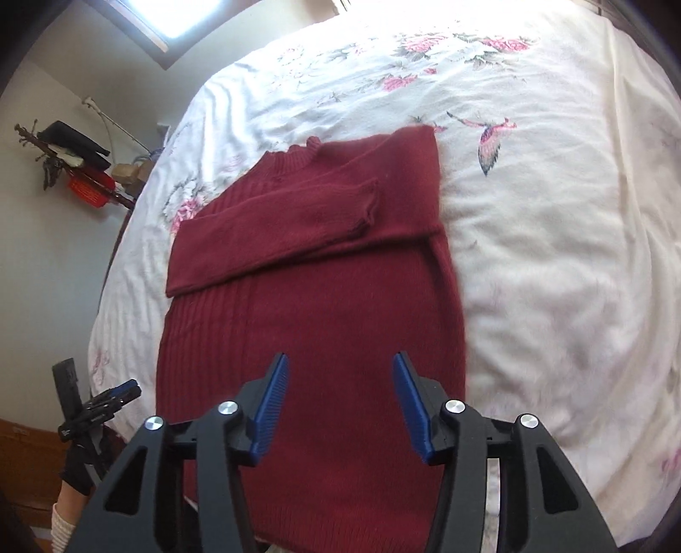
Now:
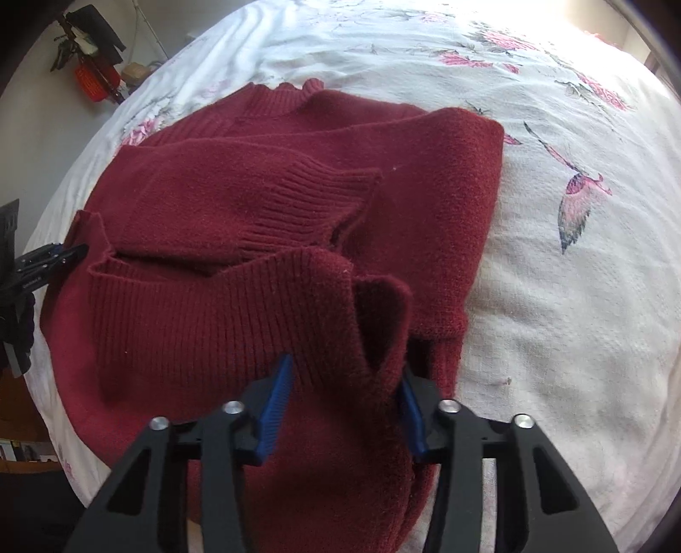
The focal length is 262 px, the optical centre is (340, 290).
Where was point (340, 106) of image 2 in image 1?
[338, 150]
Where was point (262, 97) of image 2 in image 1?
[284, 160]
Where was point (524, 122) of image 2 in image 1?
[446, 112]
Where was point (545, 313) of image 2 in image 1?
[484, 207]
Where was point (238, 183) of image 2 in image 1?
[304, 210]
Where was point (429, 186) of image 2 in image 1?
[402, 176]
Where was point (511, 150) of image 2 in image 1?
[442, 135]
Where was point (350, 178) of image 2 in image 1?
[363, 187]
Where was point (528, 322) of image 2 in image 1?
[475, 215]
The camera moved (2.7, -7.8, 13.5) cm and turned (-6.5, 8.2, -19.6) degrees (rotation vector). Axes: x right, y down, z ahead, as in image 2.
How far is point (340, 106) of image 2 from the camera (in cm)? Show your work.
In image 1: (338, 150)
Lens distortion: too large to triangulate
Depth by eye: about 19.7 cm
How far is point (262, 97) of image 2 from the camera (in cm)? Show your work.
In image 1: (284, 160)
Lens distortion: too large to triangulate
Depth by eye: about 23.1 cm
